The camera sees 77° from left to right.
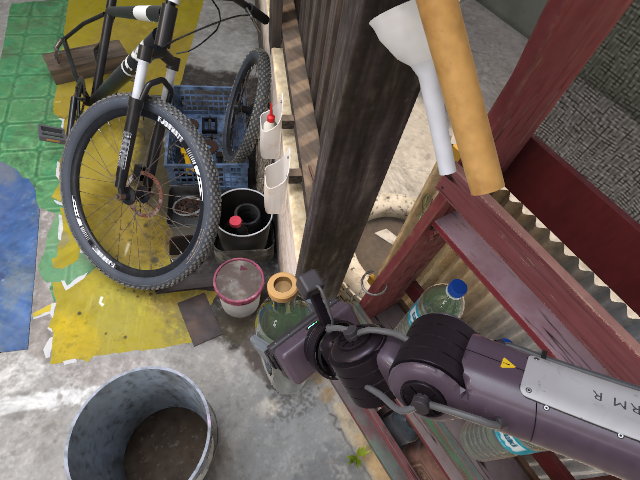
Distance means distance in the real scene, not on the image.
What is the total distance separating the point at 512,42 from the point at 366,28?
2871 mm

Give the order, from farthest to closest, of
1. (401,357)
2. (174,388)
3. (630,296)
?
(174,388)
(630,296)
(401,357)

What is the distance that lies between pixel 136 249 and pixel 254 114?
675 millimetres

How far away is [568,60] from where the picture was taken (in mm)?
491

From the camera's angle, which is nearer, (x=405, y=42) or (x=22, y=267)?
(x=405, y=42)

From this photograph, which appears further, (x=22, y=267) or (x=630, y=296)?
(x=22, y=267)

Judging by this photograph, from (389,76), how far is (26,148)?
1829 mm

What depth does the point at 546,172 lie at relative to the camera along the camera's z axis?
0.639 metres

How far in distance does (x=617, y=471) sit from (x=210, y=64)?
2349 millimetres

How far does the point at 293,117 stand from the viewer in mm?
1189

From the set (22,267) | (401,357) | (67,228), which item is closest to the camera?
(401,357)

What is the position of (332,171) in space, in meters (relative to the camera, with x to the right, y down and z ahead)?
(0.019, -0.101, 0.597)

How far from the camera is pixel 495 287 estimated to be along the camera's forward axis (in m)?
0.636

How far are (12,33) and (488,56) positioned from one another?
9.004 feet

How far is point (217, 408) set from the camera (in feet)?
4.161

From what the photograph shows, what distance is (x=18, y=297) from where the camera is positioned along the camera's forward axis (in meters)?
1.370

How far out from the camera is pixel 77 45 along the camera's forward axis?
2125 mm

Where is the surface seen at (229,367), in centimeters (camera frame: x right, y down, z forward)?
(-30.1, 42.4, 134.1)

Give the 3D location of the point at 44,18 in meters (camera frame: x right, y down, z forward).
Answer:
(-1.512, -1.215, 2.213)

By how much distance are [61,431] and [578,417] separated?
1367mm

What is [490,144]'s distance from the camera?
264 millimetres

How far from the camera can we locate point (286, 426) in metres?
1.266

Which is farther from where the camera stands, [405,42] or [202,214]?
[202,214]
